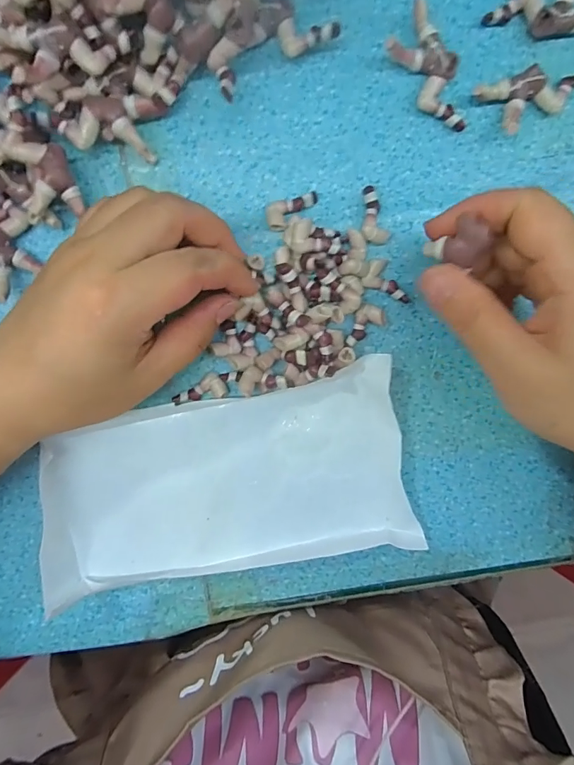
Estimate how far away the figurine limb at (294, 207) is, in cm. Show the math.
Endpoints: (269, 228), (315, 191)
Real size ≈ 3.0 cm
Size in the image = √((315 − 269)² + (228 − 191)²) = 59 px
Focal length ≈ 440 px
Distance from the camera = focal length × real size / size in the image = 440 × 3.0 / 59 = 22.4 cm
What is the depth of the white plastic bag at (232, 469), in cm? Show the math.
Endpoints: (43, 515), (400, 452)
Real size ≈ 20.0 cm
Size in the image = √((400 − 43)² + (515 − 452)²) = 363 px
Distance from the camera = focal length × real size / size in the image = 440 × 20.0 / 363 = 24.2 cm
